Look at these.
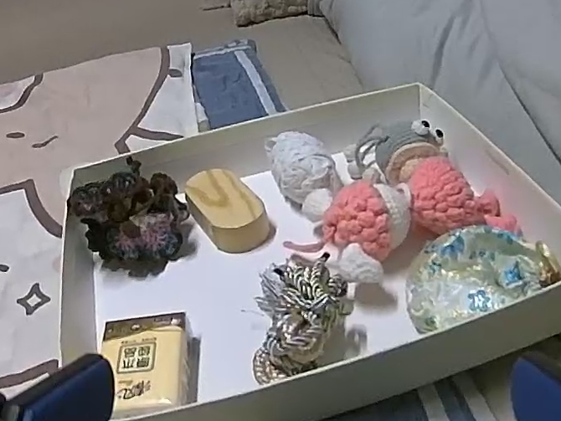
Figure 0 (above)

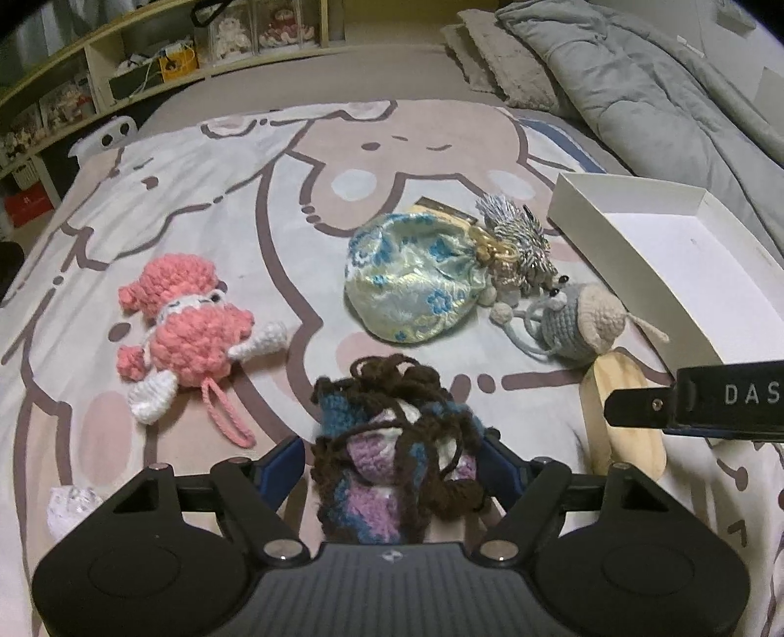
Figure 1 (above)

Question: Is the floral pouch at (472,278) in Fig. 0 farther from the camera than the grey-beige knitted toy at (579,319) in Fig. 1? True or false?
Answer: true

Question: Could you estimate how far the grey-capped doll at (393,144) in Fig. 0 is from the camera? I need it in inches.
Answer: 18.9

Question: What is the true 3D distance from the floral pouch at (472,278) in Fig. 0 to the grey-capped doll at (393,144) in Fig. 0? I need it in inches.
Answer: 5.9

